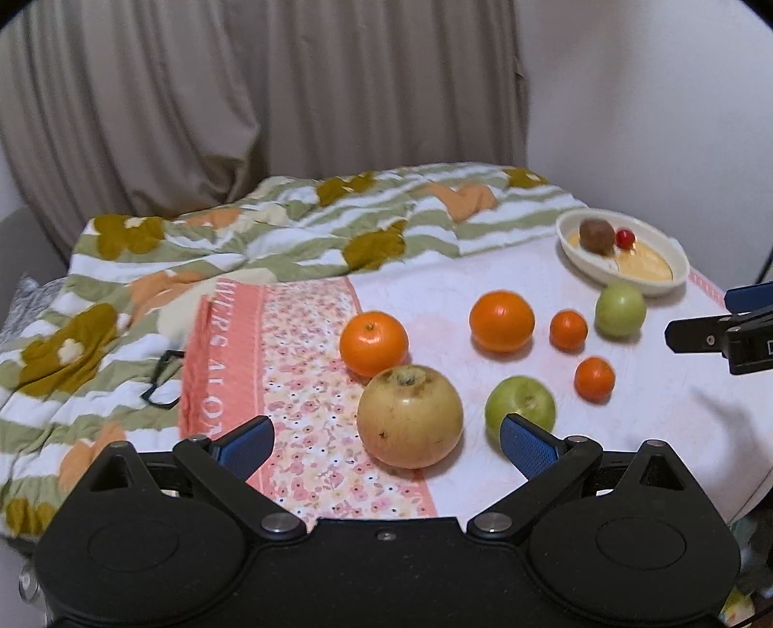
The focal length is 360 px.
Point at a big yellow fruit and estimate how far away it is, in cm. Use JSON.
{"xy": [409, 410], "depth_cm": 21.4}
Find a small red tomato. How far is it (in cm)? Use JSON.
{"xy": [623, 238], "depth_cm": 41.7}
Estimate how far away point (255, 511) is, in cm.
6.5
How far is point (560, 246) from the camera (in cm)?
44.8
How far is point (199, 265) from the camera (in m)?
0.822
